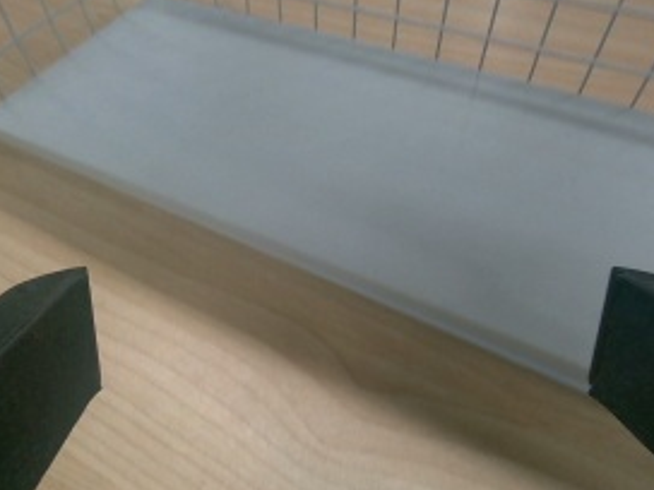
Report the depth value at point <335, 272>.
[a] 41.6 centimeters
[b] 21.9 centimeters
[b]
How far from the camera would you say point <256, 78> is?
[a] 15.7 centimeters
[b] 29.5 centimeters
[b]
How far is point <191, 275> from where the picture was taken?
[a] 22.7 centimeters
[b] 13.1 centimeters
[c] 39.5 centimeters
[a]
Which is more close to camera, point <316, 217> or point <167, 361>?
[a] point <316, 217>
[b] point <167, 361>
[b]
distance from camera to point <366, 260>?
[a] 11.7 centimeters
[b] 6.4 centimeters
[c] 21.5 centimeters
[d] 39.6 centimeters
[c]
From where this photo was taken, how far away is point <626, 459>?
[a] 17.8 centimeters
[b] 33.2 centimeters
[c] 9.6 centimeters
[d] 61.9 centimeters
[a]
